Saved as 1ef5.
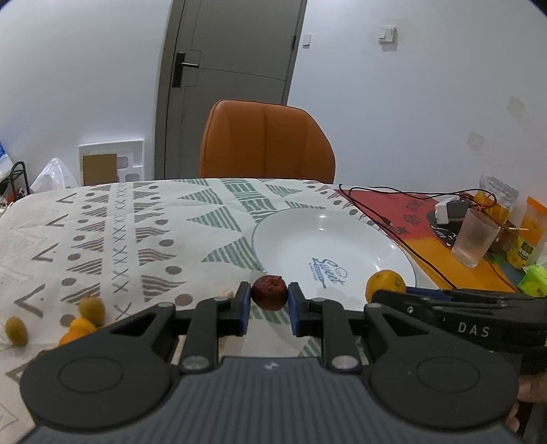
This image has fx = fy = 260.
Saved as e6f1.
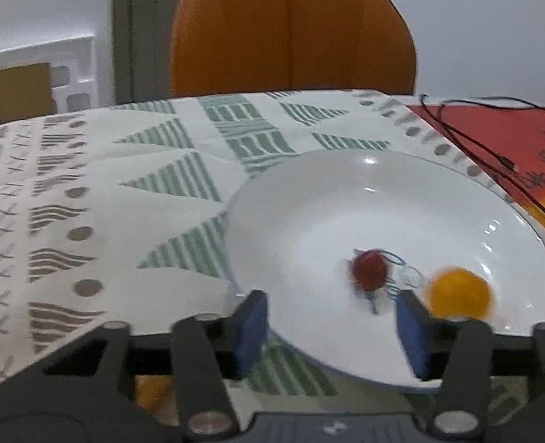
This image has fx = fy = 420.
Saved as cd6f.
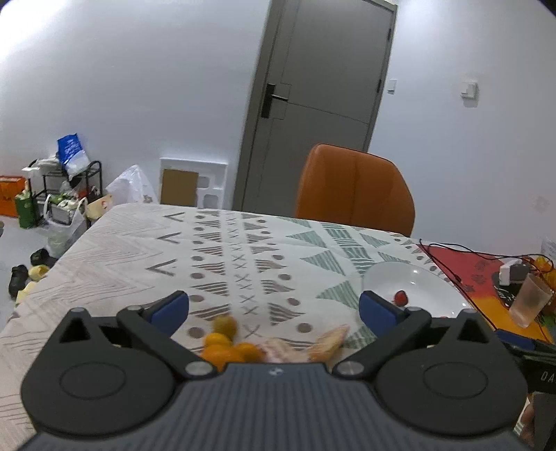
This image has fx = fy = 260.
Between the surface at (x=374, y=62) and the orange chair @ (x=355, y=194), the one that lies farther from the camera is the surface at (x=374, y=62).
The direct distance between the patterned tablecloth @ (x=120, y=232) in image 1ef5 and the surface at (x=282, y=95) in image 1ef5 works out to 66.0 in.
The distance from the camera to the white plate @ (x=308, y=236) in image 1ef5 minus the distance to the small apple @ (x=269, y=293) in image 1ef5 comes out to 8.9 in.
